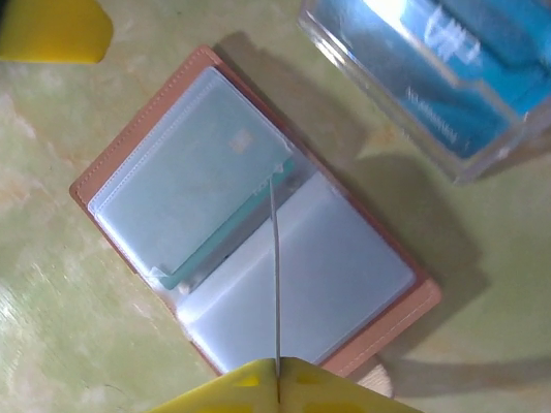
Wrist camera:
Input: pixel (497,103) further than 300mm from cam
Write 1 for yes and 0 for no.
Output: 0
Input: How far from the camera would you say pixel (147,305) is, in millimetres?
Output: 206mm
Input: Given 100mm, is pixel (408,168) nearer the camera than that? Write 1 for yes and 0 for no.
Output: 0
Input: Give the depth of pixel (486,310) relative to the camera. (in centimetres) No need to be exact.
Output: 17cm
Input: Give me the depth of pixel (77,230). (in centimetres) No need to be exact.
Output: 22cm
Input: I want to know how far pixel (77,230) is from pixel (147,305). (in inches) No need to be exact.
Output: 2in
